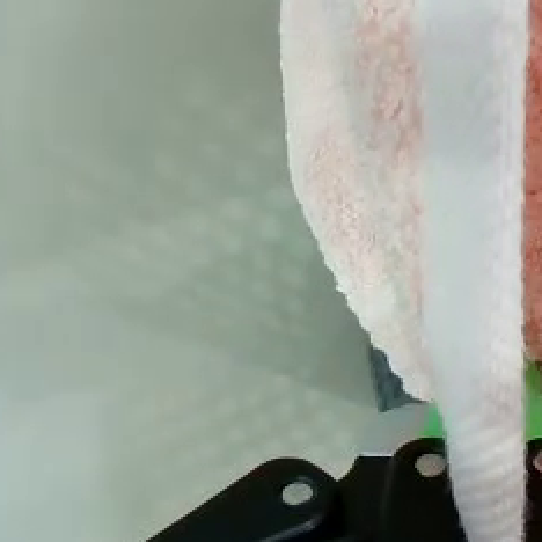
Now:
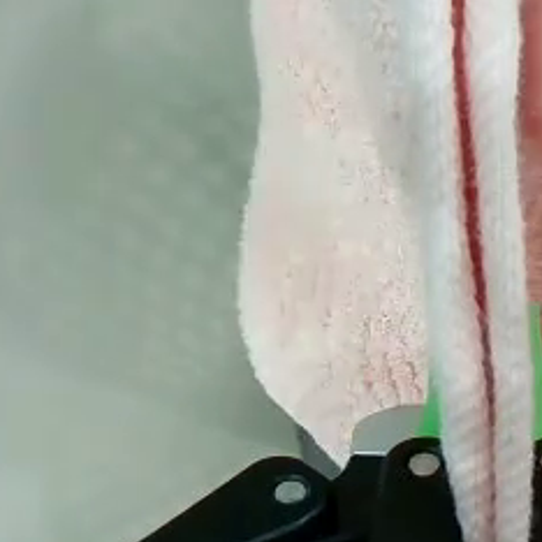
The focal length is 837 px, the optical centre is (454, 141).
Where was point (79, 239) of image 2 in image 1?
[145, 186]
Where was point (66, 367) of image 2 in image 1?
[130, 318]
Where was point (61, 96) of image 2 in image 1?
[126, 38]
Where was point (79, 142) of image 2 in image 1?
[145, 86]
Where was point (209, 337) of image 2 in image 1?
[279, 285]
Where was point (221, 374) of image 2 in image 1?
[291, 323]
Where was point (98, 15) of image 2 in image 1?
out of view
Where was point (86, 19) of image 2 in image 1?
out of view
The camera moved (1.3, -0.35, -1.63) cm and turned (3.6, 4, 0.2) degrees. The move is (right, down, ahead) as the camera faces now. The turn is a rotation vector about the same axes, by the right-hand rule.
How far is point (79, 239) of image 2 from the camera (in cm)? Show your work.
In image 1: (145, 186)
Lens distortion: too large to triangulate
Estimated depth ≈ 47.0 cm
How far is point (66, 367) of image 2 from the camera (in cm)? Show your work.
In image 1: (130, 318)
Lens distortion: too large to triangulate
Estimated depth ≈ 47.8 cm
